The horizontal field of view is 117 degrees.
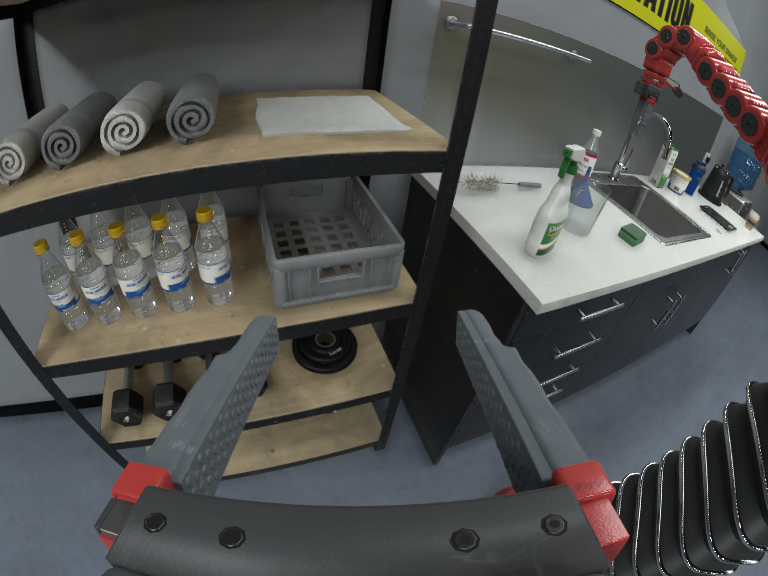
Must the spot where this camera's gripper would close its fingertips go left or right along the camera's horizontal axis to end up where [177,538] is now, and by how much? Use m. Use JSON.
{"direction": "left", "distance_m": 0.026}

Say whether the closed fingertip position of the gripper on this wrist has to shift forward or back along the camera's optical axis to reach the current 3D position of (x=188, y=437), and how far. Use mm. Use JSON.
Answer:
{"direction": "back", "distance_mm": 84}

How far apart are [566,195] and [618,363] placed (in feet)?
3.794

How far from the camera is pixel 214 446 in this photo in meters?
0.090

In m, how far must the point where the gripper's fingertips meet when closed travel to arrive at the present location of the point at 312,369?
0.922

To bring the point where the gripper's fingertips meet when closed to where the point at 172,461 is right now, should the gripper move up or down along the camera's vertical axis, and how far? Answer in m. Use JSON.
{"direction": "down", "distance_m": 0.023}

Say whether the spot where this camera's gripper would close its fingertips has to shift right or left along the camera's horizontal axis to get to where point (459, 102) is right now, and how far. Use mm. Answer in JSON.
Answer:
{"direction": "right", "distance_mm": 125}

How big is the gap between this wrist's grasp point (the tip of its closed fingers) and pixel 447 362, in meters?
0.977

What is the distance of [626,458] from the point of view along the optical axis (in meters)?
1.359

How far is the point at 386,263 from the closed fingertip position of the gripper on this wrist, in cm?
60.7

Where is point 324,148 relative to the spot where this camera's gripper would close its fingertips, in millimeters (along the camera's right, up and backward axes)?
(-81, 227, -362)

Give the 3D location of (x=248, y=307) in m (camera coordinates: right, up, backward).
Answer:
(-0.282, -0.041, -0.743)

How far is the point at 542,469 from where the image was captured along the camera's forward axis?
0.073 m

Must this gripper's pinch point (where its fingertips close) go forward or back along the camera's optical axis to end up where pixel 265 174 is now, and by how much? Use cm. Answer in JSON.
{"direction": "forward", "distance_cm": 33.4}

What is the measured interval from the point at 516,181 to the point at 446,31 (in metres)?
0.527

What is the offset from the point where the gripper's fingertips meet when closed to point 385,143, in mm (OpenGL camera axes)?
(10, 251, -405)

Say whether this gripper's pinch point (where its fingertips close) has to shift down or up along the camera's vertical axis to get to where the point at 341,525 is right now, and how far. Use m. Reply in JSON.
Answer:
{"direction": "down", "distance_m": 0.019}

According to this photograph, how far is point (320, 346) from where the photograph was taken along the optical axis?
3.533 ft

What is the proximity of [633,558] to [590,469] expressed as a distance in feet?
2.858

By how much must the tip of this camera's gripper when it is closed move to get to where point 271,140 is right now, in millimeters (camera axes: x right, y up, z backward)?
(-169, 251, -372)
